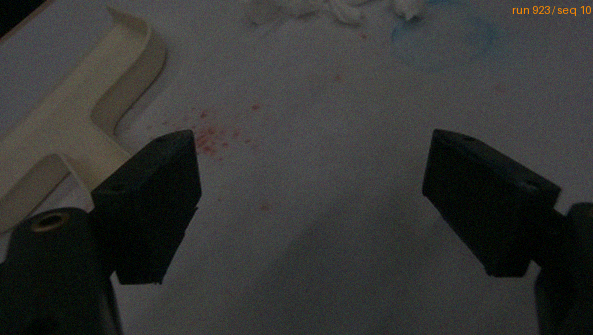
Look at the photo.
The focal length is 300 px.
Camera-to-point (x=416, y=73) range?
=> 14.1 centimeters
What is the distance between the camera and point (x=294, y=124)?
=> 15.0 centimeters
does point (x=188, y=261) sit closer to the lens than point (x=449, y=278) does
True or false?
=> false
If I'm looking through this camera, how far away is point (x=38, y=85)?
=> 25.5 centimeters
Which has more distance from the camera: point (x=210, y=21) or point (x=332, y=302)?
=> point (x=210, y=21)
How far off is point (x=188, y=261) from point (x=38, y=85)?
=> 23.6 centimeters
